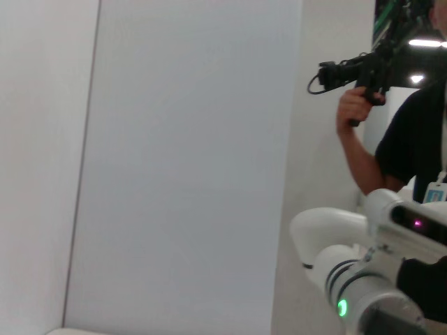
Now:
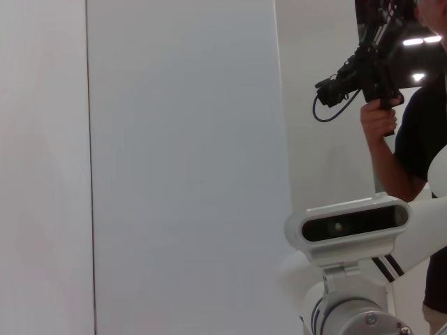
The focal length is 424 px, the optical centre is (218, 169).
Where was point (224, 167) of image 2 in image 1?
[224, 132]
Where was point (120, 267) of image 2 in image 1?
[102, 214]
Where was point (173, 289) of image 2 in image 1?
[152, 244]
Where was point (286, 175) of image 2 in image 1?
[285, 152]
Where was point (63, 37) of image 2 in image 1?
out of view
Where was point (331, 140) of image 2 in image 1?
[326, 125]
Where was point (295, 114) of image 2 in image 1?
[296, 92]
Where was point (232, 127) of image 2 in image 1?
[240, 94]
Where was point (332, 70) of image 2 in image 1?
[341, 54]
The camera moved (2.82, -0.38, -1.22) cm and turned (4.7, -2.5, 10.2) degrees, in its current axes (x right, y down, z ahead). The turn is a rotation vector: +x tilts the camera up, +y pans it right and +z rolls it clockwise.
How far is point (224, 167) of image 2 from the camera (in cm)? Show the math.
In image 1: (224, 132)
Lens distortion: small
Without the rotation = (224, 132) rotated by (-4.7, 2.5, -10.2) degrees = (239, 165)
Parallax in x = 239 − 224 = 15 px
Pixels from centre = 239 − 218 = 21 px
Depth = (focal length × move right − pixels from centre × move ahead) ÷ parallax = (424 × 2.82 − 21 × (-1.22)) ÷ 15 = (1195.68 − (-25.62)) ÷ 15 = 1221.3 ÷ 15 = 81.4 cm
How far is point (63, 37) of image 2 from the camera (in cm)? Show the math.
In image 1: out of view, so can't triangulate
Depth ≈ 78.0 cm
